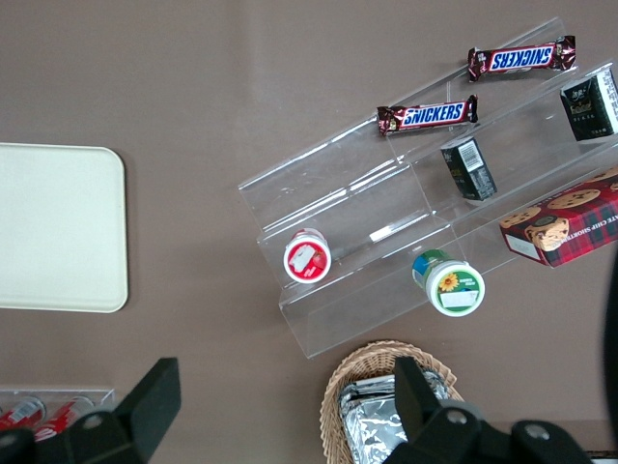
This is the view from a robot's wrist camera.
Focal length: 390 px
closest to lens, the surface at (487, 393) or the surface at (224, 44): surface at (224, 44)
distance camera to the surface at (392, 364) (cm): 60.6
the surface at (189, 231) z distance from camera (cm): 58.5
